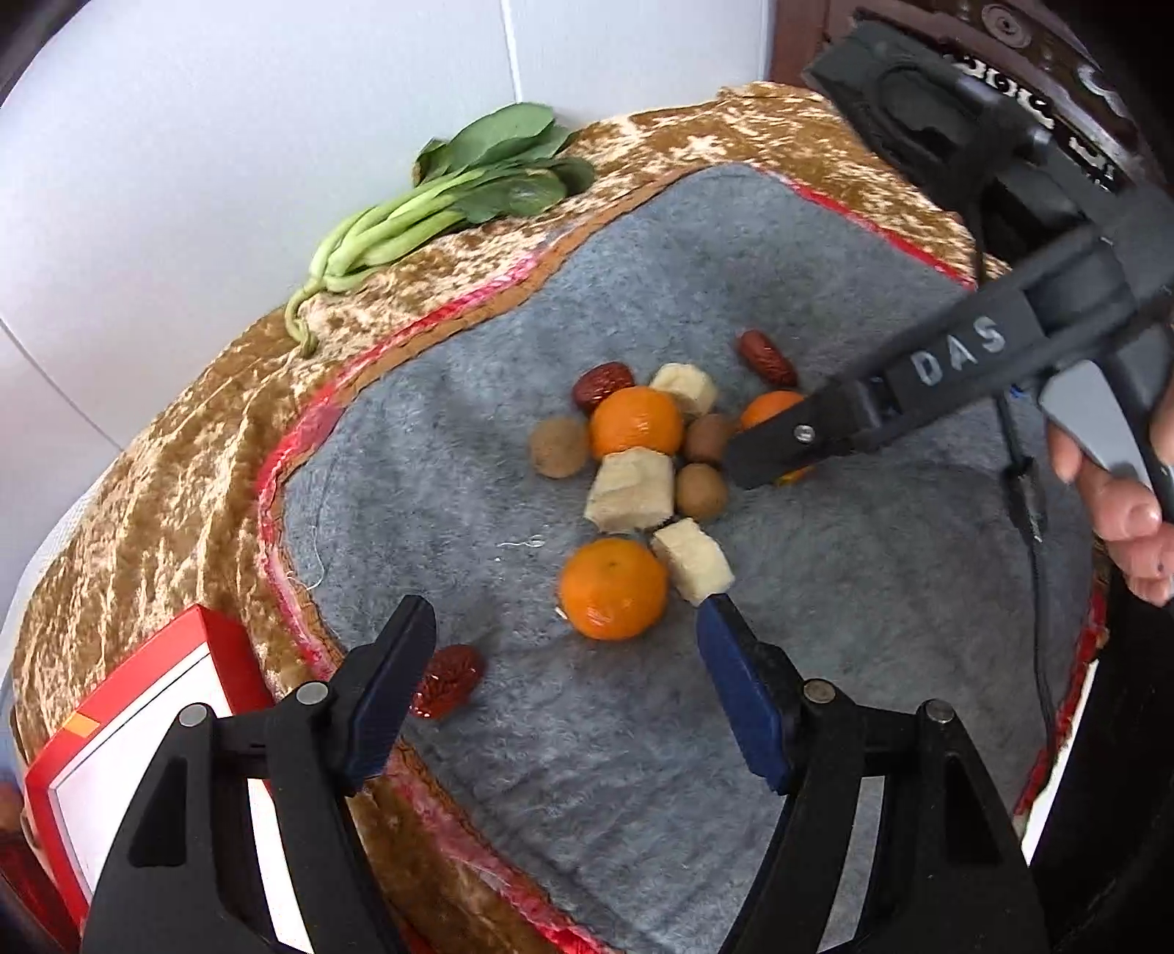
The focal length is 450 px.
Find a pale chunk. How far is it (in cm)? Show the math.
Position in the image: (691, 562)
Edges: (670, 574), (719, 545)
Apparent span = √((719 − 670)² + (574 − 545)²) = 57 px
True span ≈ 1.9 cm
Distance = focal length × true span ÷ apparent span = 450 × 1.9 ÷ 57 = 15.0 cm
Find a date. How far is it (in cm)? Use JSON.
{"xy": [447, 681], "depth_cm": 13.1}
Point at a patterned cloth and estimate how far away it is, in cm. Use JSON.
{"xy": [184, 454], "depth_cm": 18.7}
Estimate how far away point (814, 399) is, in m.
0.110
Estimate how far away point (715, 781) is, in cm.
11.4
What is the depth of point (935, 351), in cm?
6.5
